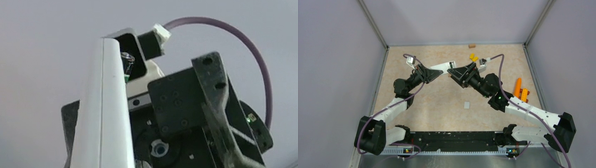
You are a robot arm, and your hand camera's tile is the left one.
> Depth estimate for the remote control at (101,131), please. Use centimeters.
10.2 cm.
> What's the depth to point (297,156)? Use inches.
36.3 in.
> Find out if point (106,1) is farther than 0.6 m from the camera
Yes.
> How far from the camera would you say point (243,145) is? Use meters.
0.237 m.
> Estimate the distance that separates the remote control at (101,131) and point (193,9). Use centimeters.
75.0 cm.
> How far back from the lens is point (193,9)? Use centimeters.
82.3 cm.
